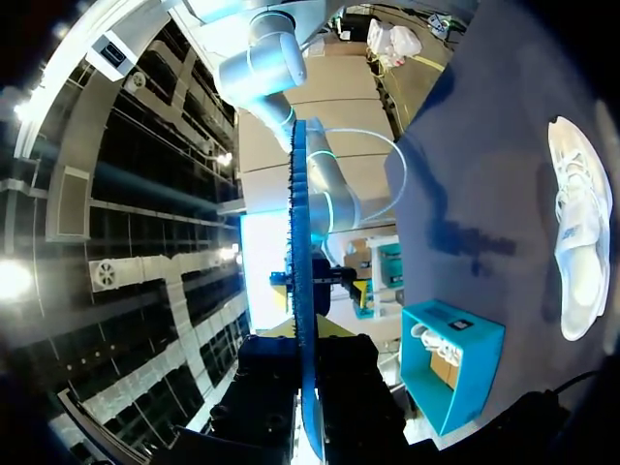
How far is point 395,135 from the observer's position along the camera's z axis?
2.08m

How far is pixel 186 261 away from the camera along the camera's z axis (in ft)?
14.72

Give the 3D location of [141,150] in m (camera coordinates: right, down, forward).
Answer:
(-3.703, -1.935, 3.124)

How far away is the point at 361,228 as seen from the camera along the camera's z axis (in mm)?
2202

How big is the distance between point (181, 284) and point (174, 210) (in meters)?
1.81

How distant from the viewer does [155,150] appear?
11.579ft

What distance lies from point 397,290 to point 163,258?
4587 mm

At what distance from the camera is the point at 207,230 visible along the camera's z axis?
5.39 metres

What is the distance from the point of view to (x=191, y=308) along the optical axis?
14.287 ft

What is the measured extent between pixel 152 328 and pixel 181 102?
588.5cm

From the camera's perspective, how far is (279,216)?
1798mm

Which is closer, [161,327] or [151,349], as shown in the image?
[151,349]

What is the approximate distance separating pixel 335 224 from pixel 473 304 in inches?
17.42

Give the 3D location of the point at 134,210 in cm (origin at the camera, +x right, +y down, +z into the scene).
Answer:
(-358.6, -55.2, 306.5)

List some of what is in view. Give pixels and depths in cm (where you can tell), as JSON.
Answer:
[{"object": "teal shoebox", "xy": [453, 373], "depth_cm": 42.3}, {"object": "dark table", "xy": [483, 145]}, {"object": "white shoe", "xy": [580, 228]}, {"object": "insole", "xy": [298, 242], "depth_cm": 8.3}]

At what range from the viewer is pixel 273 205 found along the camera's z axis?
2127 mm

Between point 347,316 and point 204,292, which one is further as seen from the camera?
point 204,292

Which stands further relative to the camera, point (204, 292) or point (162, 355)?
point (204, 292)
